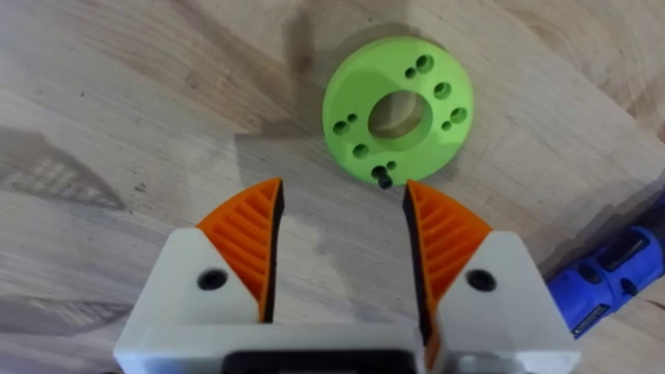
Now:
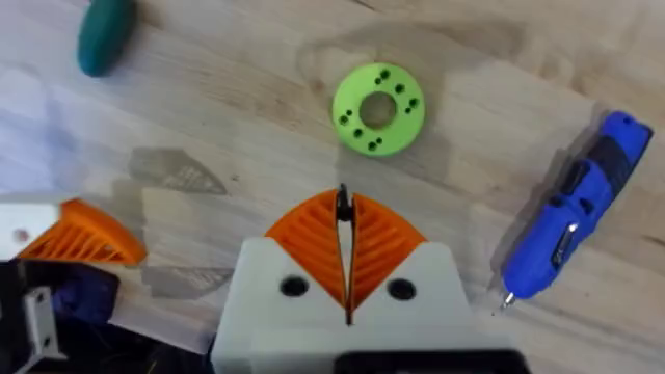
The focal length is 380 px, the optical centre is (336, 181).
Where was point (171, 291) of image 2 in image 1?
[29, 326]
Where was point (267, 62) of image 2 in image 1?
[215, 6]
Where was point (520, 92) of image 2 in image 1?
[593, 127]
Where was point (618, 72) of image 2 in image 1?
out of view
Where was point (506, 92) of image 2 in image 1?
[576, 125]
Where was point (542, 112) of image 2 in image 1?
[609, 158]
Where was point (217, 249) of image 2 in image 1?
[106, 280]
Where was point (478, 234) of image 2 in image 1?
hidden
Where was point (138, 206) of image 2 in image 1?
out of view
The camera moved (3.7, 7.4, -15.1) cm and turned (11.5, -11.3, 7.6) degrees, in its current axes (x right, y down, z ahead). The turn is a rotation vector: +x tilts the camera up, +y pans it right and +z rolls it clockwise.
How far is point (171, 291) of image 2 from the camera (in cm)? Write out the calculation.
Match in image 1: (29, 326)
Lens distortion: small
Without the rotation = (29, 326) rotated by (-11.5, 11.3, -7.6) degrees = (138, 431)
Parallax in y = 431 − 291 = 140 px
Pixels from centre = 431 − 181 = 250 px
Depth = (focal length × move down − pixels from centre × move ahead) ÷ parallax = (380 × 7.4 − 250 × (-15.1)) ÷ 140 = (2812 − (-3775)) ÷ 140 = 6587 ÷ 140 = 47.0 cm
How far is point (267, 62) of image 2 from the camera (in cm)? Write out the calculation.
Match in image 1: (215, 6)
Lens distortion: small
Without the rotation = (215, 6) rotated by (-11.5, 11.3, -7.6) degrees = (284, 108)
Parallax in y = 108 − 62 = 46 px
Pixels from centre = 108 − 181 = -73 px
Depth = (focal length × move down − pixels from centre × move ahead) ÷ parallax = (380 × 7.4 − (-73) × (-15.1)) ÷ 46 = (2812 − 1102.3) ÷ 46 = 1709.7 ÷ 46 = 37.2 cm
